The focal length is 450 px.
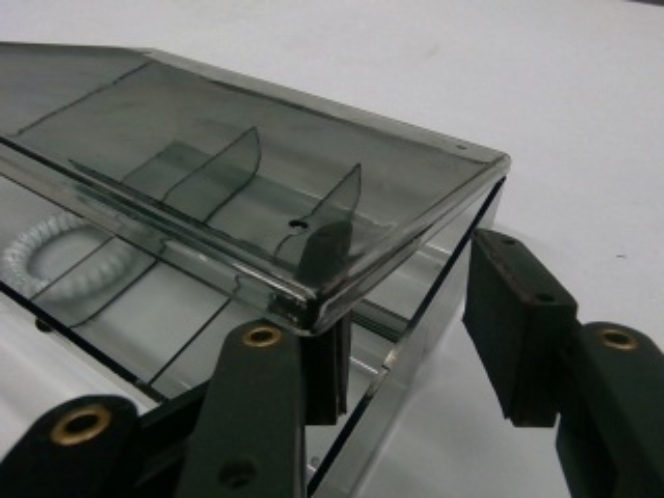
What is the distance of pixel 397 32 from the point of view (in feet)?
1.122

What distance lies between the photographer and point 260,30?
14.17 inches

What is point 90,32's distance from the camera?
1.232ft

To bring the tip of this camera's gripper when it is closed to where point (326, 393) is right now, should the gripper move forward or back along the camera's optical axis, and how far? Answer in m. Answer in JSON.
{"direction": "back", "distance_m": 0.036}

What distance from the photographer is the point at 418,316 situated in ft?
0.351

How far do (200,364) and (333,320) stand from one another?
0.106 metres

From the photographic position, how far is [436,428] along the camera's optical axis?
0.460ft

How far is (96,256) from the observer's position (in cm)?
20.1

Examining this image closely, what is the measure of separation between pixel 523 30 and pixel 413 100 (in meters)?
0.137

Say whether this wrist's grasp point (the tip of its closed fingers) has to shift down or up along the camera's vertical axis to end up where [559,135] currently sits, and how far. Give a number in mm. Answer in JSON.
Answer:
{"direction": "up", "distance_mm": 69}

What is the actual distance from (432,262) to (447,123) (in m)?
0.107

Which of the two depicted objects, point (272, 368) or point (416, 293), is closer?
point (272, 368)

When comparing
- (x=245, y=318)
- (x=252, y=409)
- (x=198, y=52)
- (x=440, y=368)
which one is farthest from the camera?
(x=198, y=52)

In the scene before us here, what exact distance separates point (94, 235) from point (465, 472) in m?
0.182

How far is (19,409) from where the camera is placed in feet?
0.521

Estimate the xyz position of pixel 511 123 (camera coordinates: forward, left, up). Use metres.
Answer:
(0.251, -0.103, 0.072)

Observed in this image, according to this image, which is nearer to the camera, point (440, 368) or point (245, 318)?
point (440, 368)

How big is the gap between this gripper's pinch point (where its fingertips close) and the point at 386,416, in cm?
5.1

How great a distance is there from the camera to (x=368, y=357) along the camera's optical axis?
0.158m

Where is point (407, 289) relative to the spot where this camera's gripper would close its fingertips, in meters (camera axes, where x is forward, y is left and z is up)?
(0.067, -0.011, -0.010)

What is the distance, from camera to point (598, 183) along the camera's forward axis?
0.211m

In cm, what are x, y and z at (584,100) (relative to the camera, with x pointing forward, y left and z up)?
(26.2, -15.4, 9.1)

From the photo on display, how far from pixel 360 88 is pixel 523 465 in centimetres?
23.4

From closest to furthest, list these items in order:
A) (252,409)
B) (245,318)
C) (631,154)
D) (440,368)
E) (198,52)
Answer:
(252,409)
(440,368)
(245,318)
(631,154)
(198,52)

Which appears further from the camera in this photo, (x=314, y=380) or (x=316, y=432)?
(x=316, y=432)

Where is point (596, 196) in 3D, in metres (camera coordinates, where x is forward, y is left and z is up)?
(0.205, -0.127, 0.025)

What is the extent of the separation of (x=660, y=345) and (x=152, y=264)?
7.88 inches
